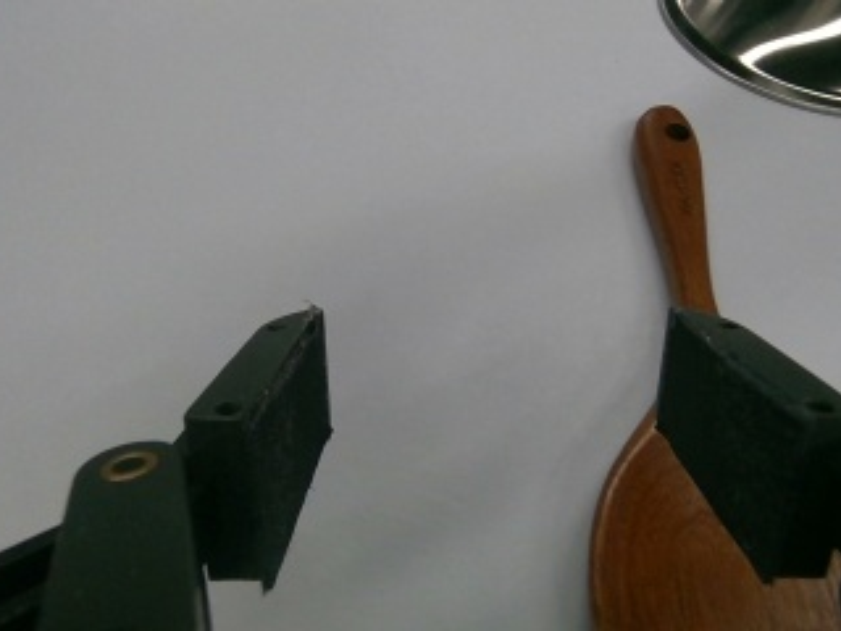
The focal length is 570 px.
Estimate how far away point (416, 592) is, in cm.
14.5
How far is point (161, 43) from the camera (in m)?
0.259
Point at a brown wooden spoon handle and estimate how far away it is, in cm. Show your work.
Position in the image: (666, 145)
Opposite edges: (648, 213), (702, 207)
Size in pixels = sqrt((702 - 648)**2 + (213 - 207)**2) = 54 px
Actual size ~ 1.8 cm
Distance from the camera = focal length * actual size / size in pixels = 570 * 1.8 / 54 = 19.0 cm
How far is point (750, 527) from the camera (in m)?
0.079
